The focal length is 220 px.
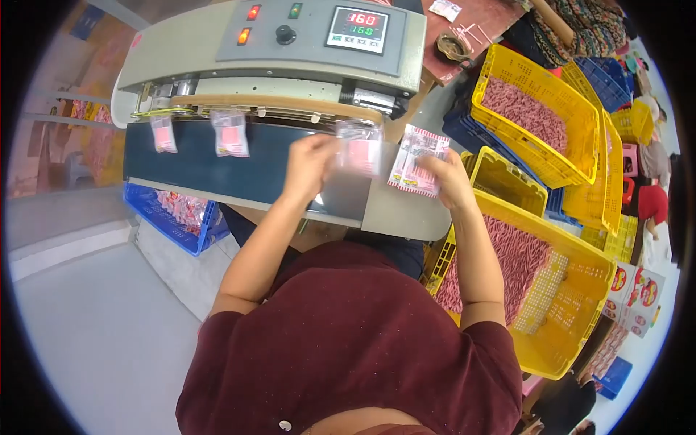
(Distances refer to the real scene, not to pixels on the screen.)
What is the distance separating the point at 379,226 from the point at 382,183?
7.5 centimetres

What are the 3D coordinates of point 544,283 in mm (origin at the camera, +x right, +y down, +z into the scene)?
(777, 277, 576)

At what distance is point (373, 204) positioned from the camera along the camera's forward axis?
37.5 centimetres

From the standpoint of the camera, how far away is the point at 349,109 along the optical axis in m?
0.262

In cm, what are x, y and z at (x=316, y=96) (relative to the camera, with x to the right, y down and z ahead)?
(-3.9, -14.9, 25.6)

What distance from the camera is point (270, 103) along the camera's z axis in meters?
0.256

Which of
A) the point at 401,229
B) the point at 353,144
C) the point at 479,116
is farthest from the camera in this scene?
the point at 479,116

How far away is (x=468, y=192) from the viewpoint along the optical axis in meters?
0.286

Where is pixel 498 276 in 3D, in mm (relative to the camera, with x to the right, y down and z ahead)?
(255, 108, 300)

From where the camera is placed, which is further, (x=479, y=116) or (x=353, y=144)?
(x=479, y=116)

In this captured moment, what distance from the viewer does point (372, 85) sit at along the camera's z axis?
260 millimetres

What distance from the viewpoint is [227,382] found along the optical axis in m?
0.135

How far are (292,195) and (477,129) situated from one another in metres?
0.831

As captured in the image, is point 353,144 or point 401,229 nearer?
point 353,144

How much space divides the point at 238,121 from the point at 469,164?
65.6 cm

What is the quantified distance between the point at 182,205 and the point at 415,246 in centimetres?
100.1

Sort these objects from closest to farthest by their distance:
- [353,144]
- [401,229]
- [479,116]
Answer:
1. [353,144]
2. [401,229]
3. [479,116]

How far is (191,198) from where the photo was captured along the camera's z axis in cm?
87.5

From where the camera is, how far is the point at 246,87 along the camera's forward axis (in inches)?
9.92

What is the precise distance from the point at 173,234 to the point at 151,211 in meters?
0.209

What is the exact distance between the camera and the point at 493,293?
0.961 feet

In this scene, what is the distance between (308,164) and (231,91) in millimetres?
163
